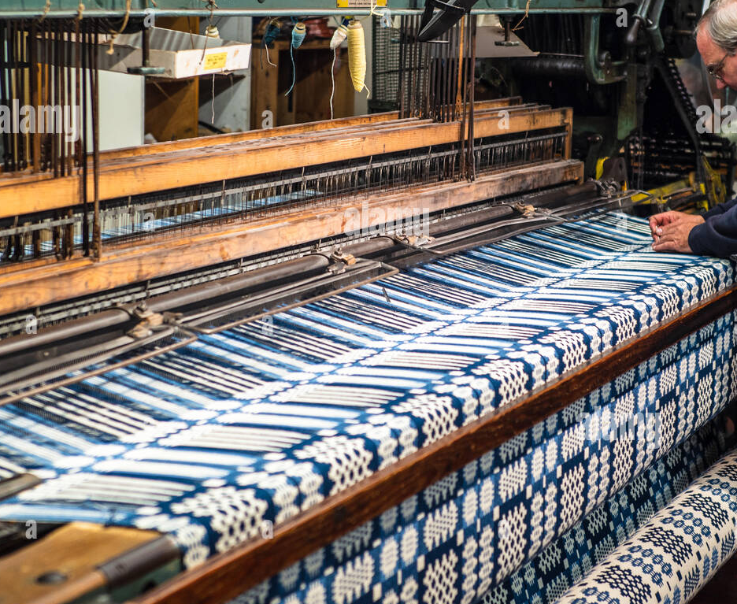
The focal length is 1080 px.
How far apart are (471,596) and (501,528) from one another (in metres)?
0.15

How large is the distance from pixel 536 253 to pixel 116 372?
1.40 m

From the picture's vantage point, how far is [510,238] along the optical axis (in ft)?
9.88

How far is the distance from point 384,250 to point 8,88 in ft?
3.21

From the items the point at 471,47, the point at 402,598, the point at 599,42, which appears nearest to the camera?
the point at 402,598

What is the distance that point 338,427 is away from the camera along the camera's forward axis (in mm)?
1672

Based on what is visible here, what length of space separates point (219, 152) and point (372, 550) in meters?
1.06

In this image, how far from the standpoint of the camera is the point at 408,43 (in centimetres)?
301

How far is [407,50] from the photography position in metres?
3.04

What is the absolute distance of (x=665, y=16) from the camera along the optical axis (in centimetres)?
387

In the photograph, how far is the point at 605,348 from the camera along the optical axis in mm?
2316

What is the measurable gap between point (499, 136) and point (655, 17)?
29.3 inches

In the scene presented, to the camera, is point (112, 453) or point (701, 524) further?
point (701, 524)

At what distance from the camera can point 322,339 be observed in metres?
2.12

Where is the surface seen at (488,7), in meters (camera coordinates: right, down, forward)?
(0.33, -0.80, 2.90)

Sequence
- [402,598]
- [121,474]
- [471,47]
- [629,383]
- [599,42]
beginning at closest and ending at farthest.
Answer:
[121,474], [402,598], [629,383], [471,47], [599,42]

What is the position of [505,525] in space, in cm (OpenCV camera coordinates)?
(26, 42, 207)

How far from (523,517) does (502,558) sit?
0.35 ft

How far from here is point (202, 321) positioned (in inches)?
81.9

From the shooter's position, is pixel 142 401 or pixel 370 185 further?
pixel 370 185

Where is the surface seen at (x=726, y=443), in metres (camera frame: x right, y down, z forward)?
(1.22, 0.48, 3.70)

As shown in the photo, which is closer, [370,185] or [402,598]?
[402,598]

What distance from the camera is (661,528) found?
2.73 m
